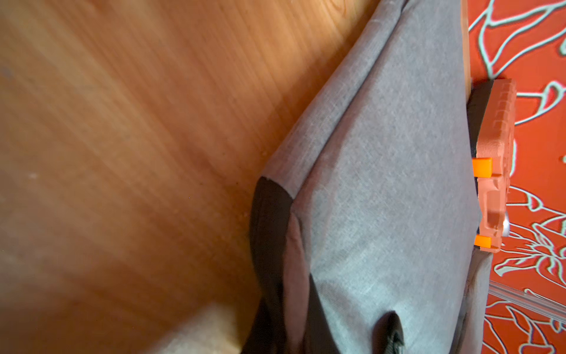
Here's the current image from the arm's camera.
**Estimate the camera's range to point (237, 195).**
4 inches.

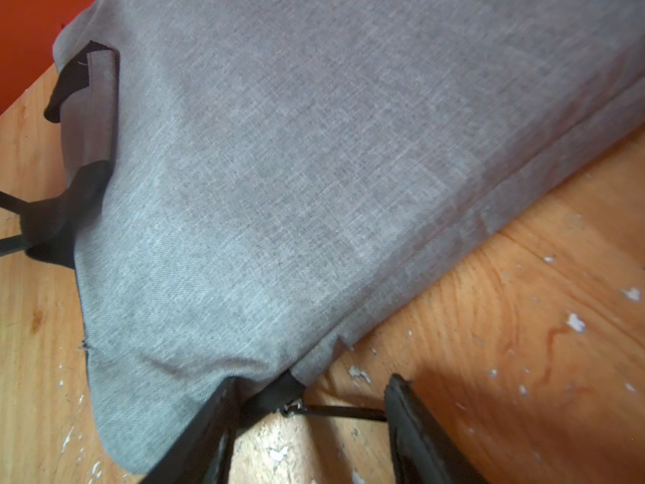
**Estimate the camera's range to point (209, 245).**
4 inches.

